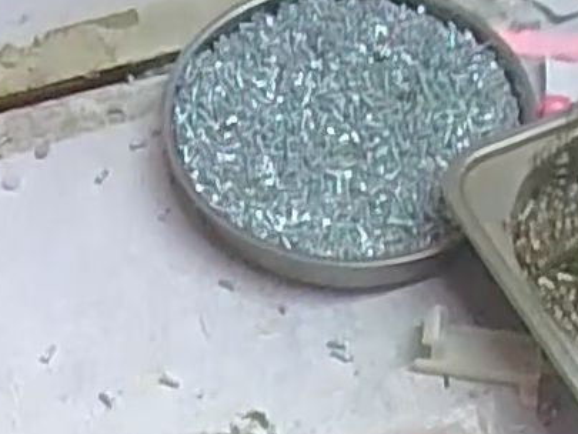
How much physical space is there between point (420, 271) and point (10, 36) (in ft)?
0.68

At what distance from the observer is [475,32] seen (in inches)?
14.97

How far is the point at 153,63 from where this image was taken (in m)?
0.40

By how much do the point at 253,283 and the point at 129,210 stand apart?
0.06 metres

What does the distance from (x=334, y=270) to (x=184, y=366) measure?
0.06 meters

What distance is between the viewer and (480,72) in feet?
1.22

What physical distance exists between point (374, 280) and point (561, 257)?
0.07m

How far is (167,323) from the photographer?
0.34m

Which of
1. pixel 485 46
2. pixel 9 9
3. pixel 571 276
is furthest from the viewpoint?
pixel 9 9

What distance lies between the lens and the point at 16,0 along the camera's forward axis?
16.65 inches

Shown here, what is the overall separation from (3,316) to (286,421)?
0.354 ft

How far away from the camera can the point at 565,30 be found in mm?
414

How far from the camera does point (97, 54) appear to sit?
401 millimetres

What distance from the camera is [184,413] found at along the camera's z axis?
0.32 m

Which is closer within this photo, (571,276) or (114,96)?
(571,276)

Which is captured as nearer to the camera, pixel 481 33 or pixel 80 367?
pixel 80 367

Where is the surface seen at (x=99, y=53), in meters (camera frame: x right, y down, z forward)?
(-0.079, -0.068, 0.401)

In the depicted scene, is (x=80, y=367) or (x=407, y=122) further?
(x=407, y=122)

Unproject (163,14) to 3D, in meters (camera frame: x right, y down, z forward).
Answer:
(-0.054, -0.087, 0.415)

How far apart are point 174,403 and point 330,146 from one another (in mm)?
113

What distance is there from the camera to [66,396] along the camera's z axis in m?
0.32

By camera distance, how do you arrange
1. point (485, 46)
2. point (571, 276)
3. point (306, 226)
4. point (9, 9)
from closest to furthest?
point (571, 276), point (306, 226), point (485, 46), point (9, 9)

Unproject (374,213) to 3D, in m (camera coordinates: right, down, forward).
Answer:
(0.031, -0.001, 0.343)
